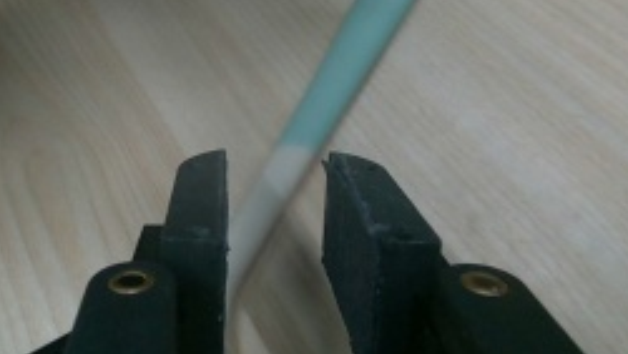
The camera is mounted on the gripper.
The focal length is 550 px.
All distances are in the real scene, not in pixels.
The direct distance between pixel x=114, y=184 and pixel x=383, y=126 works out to 6.8 cm.
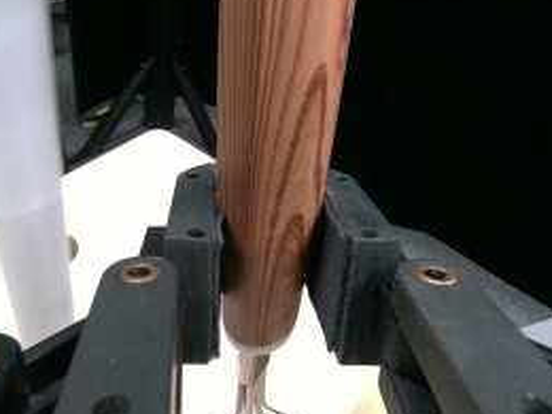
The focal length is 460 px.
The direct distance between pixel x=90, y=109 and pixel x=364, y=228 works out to 167.1 cm.
